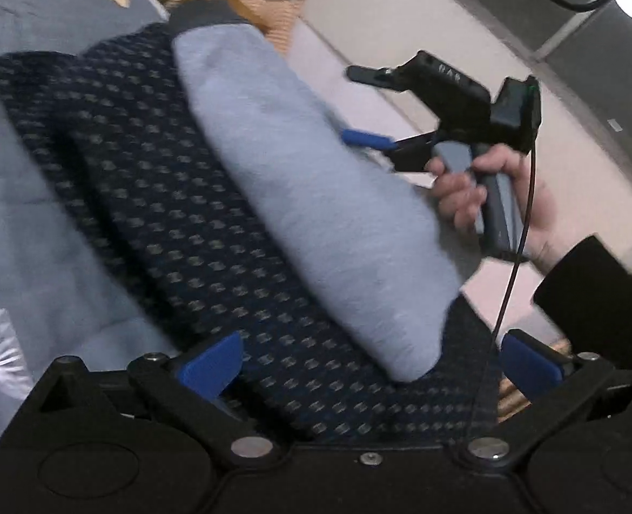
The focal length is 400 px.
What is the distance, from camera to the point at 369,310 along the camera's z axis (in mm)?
226

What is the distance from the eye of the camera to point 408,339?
8.79 inches

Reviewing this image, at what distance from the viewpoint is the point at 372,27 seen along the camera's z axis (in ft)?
3.690

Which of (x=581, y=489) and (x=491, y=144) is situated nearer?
(x=581, y=489)

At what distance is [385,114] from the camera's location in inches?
45.38

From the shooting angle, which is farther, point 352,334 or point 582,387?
point 352,334

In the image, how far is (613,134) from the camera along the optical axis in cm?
93.1

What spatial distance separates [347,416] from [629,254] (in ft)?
3.998

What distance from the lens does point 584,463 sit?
1.94 inches

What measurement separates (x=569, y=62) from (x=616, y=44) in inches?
7.30

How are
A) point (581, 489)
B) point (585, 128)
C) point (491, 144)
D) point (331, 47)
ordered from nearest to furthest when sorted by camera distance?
1. point (581, 489)
2. point (491, 144)
3. point (585, 128)
4. point (331, 47)

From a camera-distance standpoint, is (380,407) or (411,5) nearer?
(380,407)

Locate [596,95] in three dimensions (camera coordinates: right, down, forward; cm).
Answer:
(83.1, -48.4, 93.0)

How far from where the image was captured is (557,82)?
96.9 cm

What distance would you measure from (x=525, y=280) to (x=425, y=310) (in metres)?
1.054

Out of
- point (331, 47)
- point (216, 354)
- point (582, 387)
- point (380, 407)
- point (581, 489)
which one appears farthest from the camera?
point (331, 47)

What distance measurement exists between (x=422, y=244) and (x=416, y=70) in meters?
0.126

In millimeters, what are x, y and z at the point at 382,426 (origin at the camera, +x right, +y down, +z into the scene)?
(35, 96, 212)

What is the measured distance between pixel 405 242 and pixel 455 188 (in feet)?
0.256

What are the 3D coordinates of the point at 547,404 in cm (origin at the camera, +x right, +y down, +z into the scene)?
(4.6, 3.1, 6.9)

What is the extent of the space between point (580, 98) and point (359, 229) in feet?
3.735

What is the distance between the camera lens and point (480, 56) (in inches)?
39.81

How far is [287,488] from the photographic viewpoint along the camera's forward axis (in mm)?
56
